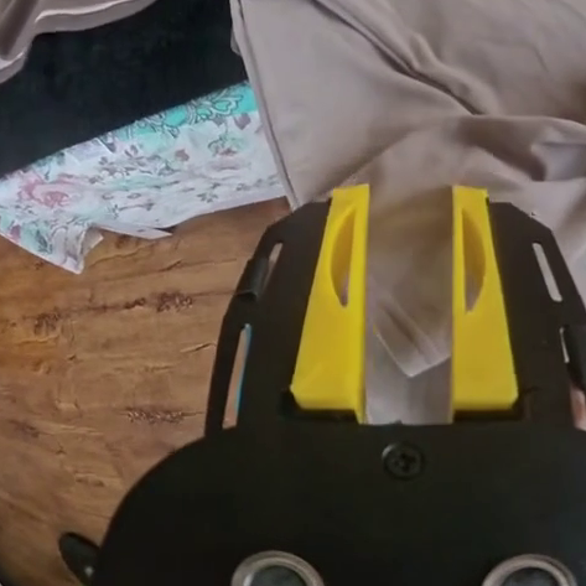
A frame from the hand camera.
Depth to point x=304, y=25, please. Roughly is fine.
8 inches
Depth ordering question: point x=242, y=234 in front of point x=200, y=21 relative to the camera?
no
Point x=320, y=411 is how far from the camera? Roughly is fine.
3 inches
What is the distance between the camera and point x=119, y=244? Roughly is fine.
41 inches
